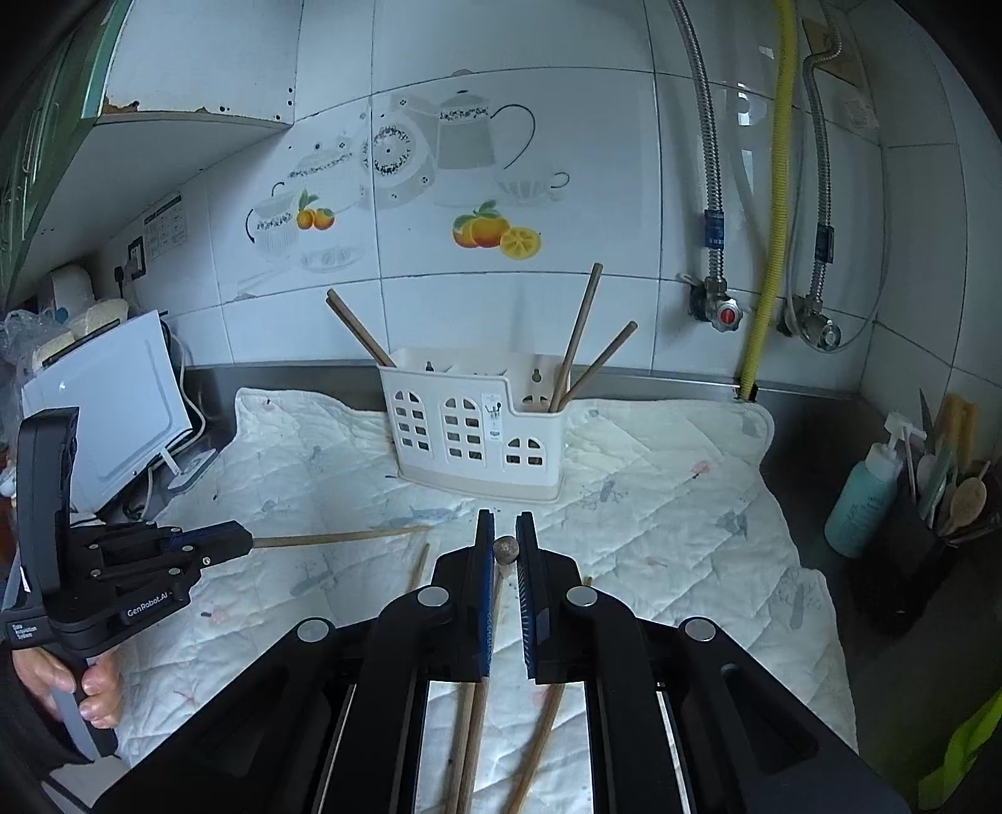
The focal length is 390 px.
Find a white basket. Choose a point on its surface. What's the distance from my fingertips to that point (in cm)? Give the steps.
Where the fingertips would meet: pixel (503, 532), depth ≈ 12.9 cm
White basket: pixel (471, 422), depth ≈ 37.5 cm
Ahead = object depth - fingertip depth = 37.5 - 12.9 = 24.6 cm
Right of the fingertips ≈ -2.9 cm
Down from the fingertips ≈ -4.0 cm
Straight-line distance = √(ahead² + right² + down²) = √(24.6² + (-2.9)² + (-4.0)²) = 25.1 cm
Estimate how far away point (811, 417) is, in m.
0.374
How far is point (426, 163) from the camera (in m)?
0.361
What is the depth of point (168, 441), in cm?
49.3
